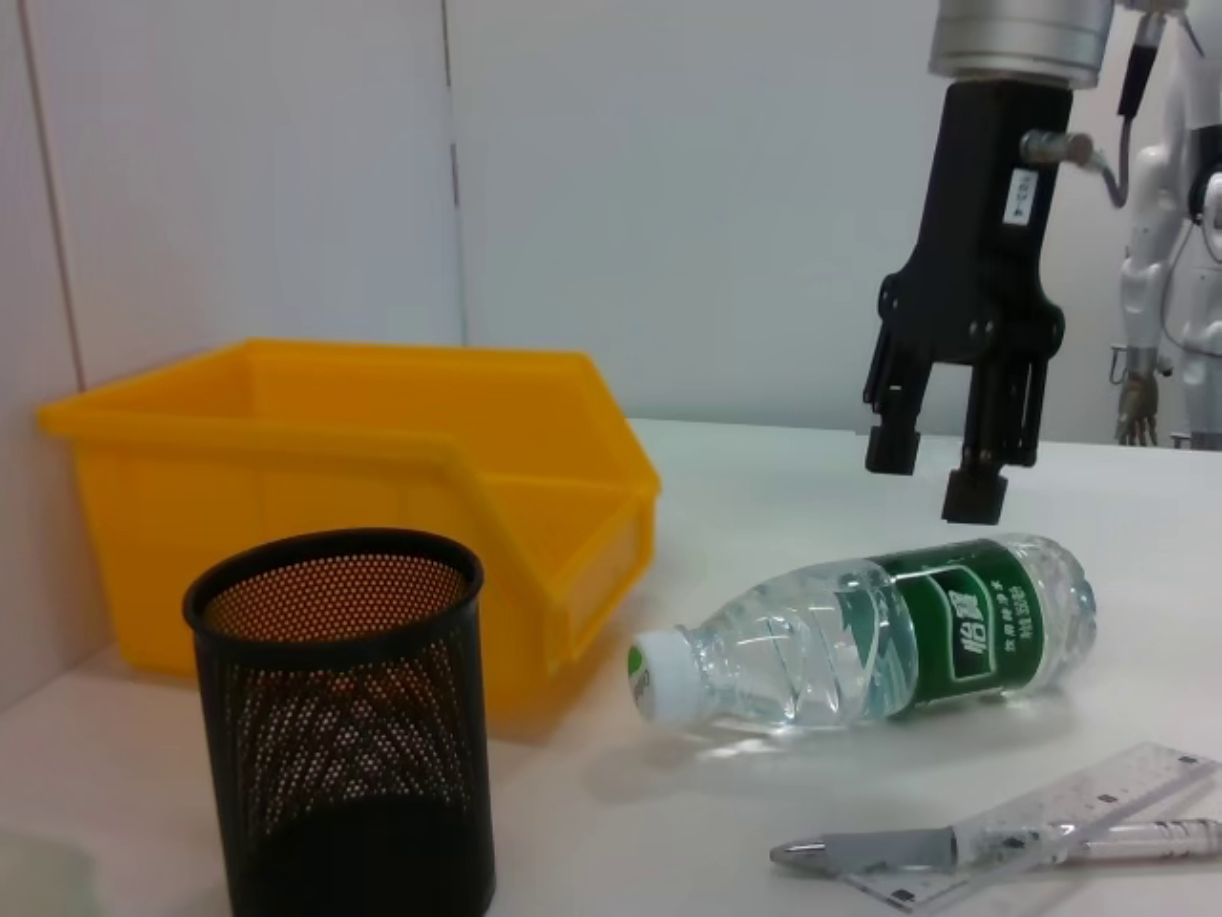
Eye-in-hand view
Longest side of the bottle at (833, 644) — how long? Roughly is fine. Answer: Around 18 cm.
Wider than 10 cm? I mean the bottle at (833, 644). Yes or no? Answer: No.
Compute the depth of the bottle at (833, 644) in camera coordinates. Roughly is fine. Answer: Around 42 cm.
